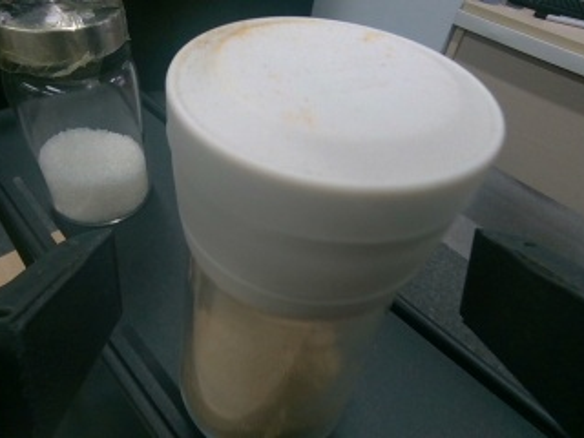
1. Which of the two, the point at 563,314 or the jar at 327,183, is further from the camera?
The point at 563,314.
2. So how far away from us is the point at 161,364 in this picture? [inches]
About 6.4 in.
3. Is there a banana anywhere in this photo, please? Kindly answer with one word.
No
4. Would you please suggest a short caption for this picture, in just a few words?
White-lidded container between gripper jaws
5. Guess how far the point at 247,316 is from the lens. [inches]
About 3.3 in.
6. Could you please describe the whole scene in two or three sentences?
A clear container with a wide white lid, holding a light brown substance, stands between two black gripper jaws. Behind it on the left is a clear glass jar partly filled with white granules and closed with a metallic lid. They stand on a dark surface, with what looks like a pale desk in the background at the upper right.
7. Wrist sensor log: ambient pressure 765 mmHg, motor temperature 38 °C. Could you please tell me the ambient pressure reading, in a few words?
765 mmHg
